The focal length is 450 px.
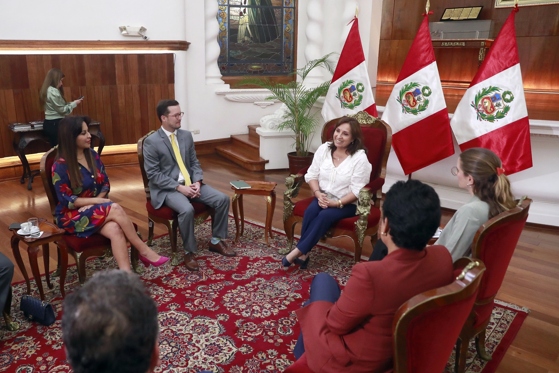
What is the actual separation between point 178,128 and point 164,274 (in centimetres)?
127

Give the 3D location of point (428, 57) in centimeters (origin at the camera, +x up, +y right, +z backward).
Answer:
(128, 149, -446)

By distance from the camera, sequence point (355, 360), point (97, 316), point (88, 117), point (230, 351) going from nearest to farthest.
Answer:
point (97, 316), point (355, 360), point (230, 351), point (88, 117)

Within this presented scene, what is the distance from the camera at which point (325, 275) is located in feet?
7.43

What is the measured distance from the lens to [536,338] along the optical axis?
2.76 metres

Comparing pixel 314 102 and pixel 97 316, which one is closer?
pixel 97 316

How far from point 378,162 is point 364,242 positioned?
77 cm

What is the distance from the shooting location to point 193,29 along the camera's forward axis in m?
7.03

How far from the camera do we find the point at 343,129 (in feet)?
11.9

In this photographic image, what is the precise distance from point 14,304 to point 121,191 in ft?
8.54

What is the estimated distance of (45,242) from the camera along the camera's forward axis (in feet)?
9.83

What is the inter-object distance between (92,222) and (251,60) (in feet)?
17.5

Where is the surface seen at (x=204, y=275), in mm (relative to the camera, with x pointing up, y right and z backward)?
(-699, -591, -3529)

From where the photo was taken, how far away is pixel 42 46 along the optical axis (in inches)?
232

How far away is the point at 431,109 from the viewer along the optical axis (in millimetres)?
4510

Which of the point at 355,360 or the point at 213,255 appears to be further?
the point at 213,255

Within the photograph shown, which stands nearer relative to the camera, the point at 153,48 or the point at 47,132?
the point at 47,132

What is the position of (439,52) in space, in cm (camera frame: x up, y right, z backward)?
(251, 301, -844)

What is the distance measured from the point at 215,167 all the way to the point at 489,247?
5.14 metres

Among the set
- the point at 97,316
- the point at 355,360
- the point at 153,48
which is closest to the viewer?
the point at 97,316

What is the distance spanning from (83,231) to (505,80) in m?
3.82

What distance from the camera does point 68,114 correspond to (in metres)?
5.73

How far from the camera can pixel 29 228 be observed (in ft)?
9.78
